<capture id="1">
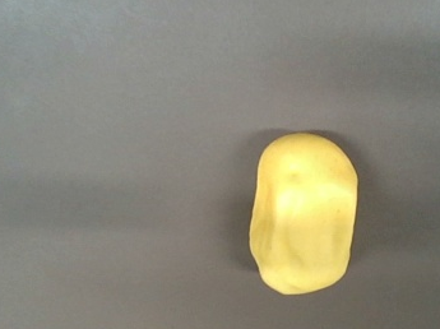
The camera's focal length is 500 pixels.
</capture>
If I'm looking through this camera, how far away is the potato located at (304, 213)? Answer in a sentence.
In this image, the depth of the potato located at (304, 213) is roughly 24.4 centimetres.
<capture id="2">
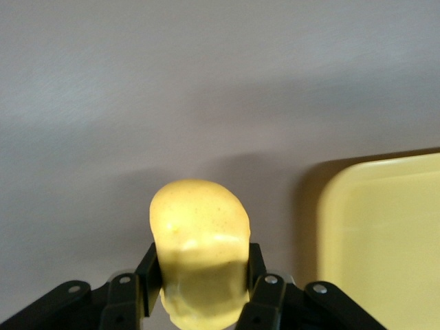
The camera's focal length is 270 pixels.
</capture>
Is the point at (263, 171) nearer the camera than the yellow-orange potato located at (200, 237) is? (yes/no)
no
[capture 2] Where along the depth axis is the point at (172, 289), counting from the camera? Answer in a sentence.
The camera sees the point at (172, 289) at a depth of 12.8 centimetres.
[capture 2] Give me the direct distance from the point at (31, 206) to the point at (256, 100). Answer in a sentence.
The estimated distance from the point at (256, 100) to the point at (31, 206) is 18.3 centimetres.
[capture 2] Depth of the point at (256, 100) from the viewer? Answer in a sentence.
The picture puts the point at (256, 100) at a depth of 18.7 centimetres.
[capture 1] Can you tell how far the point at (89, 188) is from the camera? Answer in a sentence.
The point at (89, 188) appears at a camera distance of 29.2 centimetres.
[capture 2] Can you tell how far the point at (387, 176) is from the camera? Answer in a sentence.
As far as I can tell, the point at (387, 176) is 20.9 centimetres from the camera.
